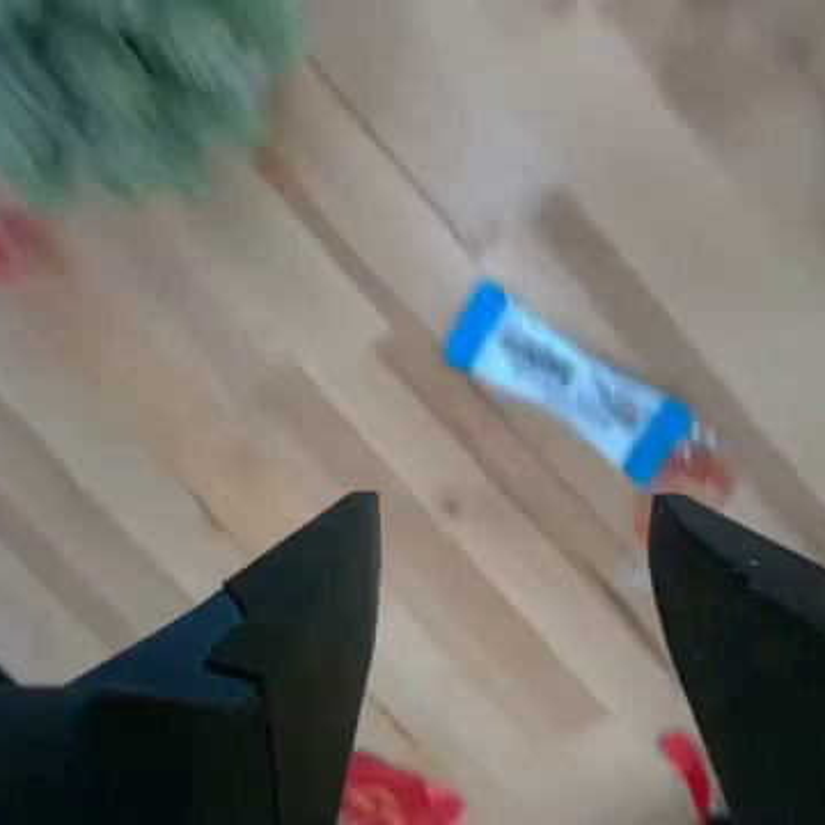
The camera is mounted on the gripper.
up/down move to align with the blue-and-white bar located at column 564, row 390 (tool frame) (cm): down 4
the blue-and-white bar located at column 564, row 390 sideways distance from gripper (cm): right 3
